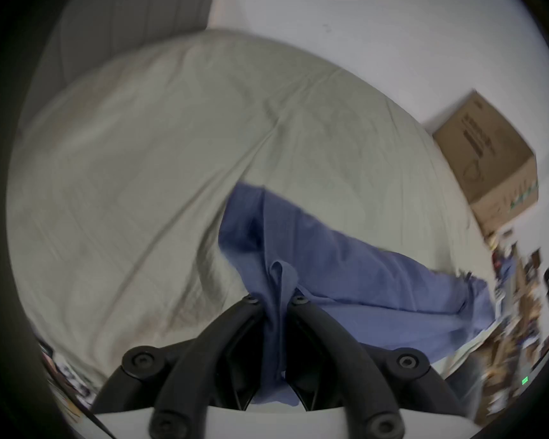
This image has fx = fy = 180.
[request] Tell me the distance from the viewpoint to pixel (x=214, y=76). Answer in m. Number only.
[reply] 0.281
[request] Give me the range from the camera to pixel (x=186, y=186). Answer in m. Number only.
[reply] 0.178
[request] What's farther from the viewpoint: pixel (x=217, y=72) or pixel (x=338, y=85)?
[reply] pixel (x=338, y=85)
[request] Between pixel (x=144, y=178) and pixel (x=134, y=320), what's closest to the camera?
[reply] pixel (x=134, y=320)
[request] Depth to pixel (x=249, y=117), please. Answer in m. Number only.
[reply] 0.249
